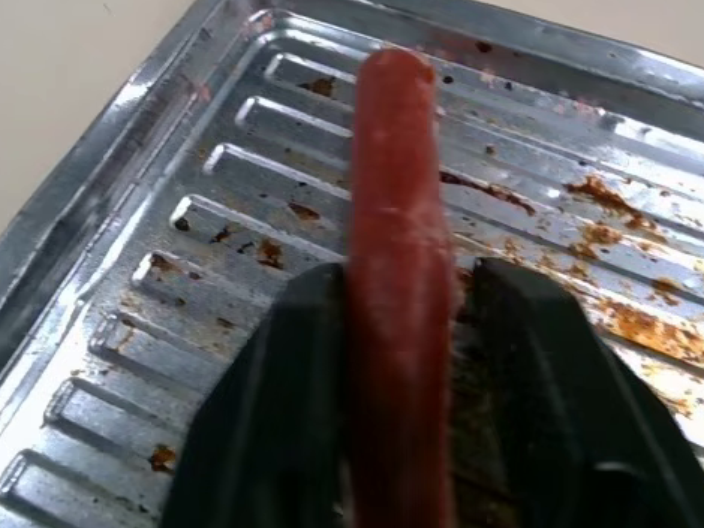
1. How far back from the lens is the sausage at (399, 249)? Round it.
Roughly 4 in.
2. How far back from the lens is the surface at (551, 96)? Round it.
Roughly 5 in.
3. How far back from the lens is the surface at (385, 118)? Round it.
Roughly 4 in.
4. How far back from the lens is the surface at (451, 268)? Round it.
Roughly 4 in.
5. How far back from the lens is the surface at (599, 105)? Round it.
Roughly 5 in.
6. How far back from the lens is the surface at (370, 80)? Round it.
Roughly 4 in.
